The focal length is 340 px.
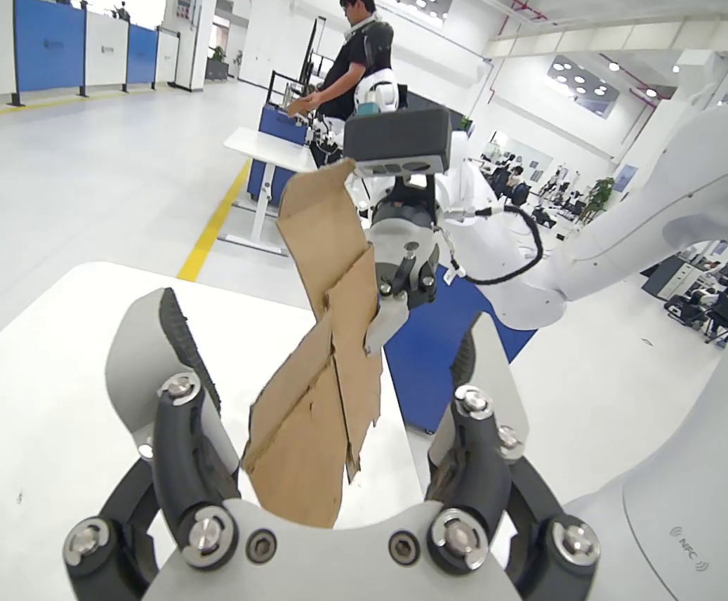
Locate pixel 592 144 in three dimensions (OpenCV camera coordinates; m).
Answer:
(4.362, -2.967, 6.682)

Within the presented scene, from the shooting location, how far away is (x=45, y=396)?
0.347 meters

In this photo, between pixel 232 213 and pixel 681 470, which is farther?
pixel 232 213

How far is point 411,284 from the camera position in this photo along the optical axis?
26.4 centimetres

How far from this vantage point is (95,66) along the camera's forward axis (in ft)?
12.410

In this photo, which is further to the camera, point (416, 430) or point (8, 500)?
point (416, 430)

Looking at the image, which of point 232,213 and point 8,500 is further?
point 232,213

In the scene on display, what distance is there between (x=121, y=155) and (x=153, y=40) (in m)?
3.370

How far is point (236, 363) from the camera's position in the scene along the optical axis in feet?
1.667

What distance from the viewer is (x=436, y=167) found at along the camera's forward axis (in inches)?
8.85

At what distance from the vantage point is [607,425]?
2284 millimetres

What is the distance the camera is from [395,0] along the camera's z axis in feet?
20.107

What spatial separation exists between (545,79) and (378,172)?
26.578ft

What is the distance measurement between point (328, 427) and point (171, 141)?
4.439m

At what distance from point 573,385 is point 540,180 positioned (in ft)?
18.492

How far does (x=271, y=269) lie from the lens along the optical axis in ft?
7.182

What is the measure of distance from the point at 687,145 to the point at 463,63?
25.047 ft

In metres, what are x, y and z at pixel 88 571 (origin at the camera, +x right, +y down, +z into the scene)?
(-0.054, 0.053, 0.055)

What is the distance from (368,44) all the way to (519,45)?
6018 millimetres

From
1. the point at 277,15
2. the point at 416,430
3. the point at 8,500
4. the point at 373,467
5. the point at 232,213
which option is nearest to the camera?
the point at 8,500

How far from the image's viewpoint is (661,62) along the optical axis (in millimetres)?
5372

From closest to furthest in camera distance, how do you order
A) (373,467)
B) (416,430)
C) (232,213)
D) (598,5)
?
1. (373,467)
2. (416,430)
3. (232,213)
4. (598,5)

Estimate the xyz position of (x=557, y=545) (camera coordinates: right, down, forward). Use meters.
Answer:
(0.041, 0.051, 0.069)
